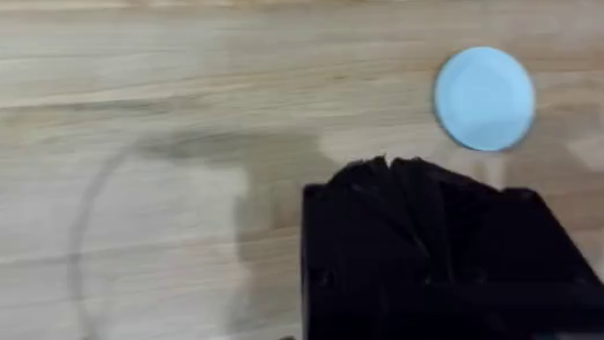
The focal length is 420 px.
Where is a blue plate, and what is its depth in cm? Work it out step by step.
Position in the image: (484, 88)
Edges: (484, 47), (484, 150)
Size in pixels = 150 - 47 = 103 px
True size ≈ 11.3 cm
Depth = focal length * true size / size in pixels = 420 * 11.3 / 103 = 46.1 cm
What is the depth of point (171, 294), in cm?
38.9
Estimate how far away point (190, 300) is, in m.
0.392
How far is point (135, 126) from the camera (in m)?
0.402
